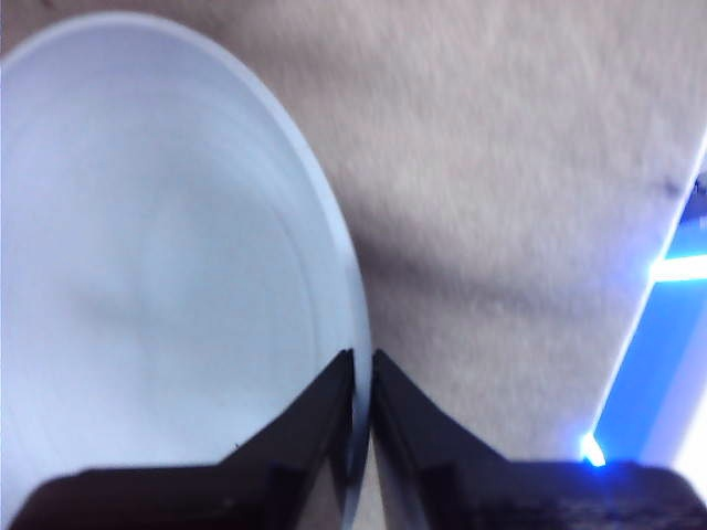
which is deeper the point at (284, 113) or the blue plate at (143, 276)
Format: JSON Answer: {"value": "blue plate at (143, 276)"}
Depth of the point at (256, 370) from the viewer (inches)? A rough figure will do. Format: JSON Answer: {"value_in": 7}
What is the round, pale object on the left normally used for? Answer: Serving or holding food
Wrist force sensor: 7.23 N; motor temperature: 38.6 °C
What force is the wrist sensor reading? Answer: The wrist force sensor reads 7.23 N.
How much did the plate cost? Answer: Can't tell from the photo
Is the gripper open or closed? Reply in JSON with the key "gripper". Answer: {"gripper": "closed"}
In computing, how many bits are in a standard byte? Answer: Eight bits
